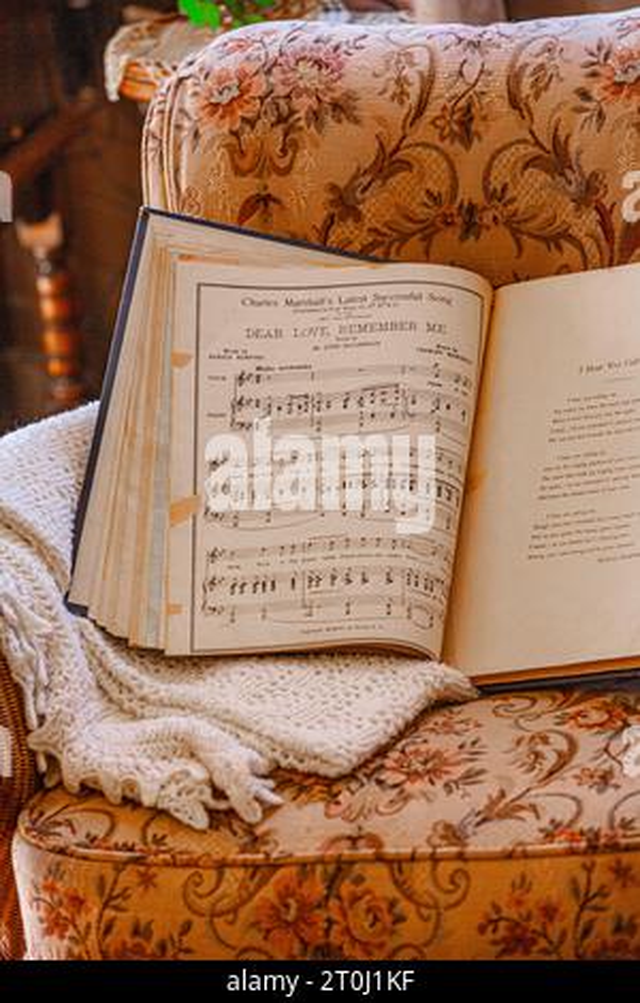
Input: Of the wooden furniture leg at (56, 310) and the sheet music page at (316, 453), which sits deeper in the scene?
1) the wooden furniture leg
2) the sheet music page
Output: 1) the wooden furniture leg
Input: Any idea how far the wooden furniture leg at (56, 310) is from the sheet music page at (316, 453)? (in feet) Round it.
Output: 4 feet
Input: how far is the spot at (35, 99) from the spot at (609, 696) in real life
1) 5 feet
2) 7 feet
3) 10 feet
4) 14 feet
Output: 1) 5 feet
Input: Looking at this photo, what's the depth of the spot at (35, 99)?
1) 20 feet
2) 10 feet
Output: 2) 10 feet
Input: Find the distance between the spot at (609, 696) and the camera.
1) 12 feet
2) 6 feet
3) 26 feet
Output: 2) 6 feet
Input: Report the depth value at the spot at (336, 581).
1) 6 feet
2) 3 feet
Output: 1) 6 feet
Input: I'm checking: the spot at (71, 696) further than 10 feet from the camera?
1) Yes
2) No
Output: 2) No
